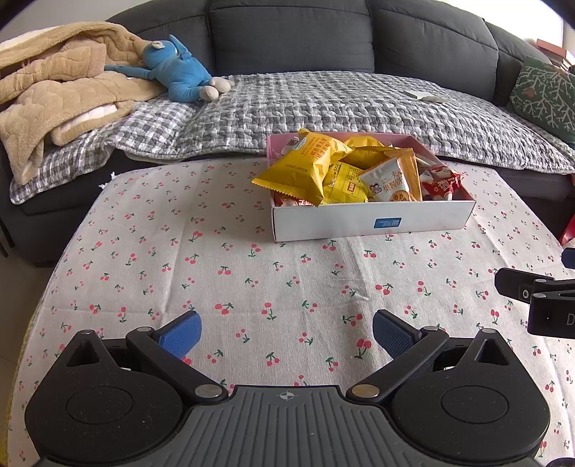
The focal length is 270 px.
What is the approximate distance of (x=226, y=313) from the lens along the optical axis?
0.790 ft

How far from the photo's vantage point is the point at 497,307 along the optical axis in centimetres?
22.0

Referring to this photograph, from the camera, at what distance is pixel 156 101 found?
23.87 inches

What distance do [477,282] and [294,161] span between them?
0.792ft

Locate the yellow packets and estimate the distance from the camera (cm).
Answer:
[305, 165], 25.8 cm

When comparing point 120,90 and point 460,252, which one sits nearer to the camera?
point 460,252

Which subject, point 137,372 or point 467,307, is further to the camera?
point 467,307

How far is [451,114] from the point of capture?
0.45 meters

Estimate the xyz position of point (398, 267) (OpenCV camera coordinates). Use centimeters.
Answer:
(11.5, 1.9, 26.4)

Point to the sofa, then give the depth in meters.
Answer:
(288, 36), 0.687 meters

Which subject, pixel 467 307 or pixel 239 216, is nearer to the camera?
pixel 467 307

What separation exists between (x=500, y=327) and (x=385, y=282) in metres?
0.14

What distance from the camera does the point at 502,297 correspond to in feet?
0.75

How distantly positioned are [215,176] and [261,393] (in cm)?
39.2

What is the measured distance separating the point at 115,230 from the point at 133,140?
21.8 cm

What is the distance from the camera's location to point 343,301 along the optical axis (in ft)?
0.80

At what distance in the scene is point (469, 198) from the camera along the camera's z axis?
28.3 centimetres

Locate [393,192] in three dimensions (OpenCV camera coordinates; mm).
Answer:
(117, -63, 279)

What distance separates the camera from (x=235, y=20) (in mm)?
653
